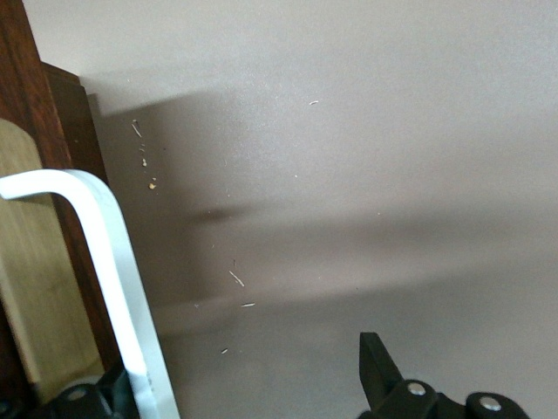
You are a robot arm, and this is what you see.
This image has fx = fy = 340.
depth at the surface at (23, 247)	12 cm.
camera depth of the surface at (540, 84)	23 cm.
Euclidean the surface at (540, 84)–the surface at (409, 340)	21 cm.
camera range to the surface at (409, 340)	27 cm.
the surface at (272, 273) depth from viewpoint	27 cm.
depth at the surface at (451, 186)	25 cm.
estimated depth of the surface at (265, 295)	27 cm.
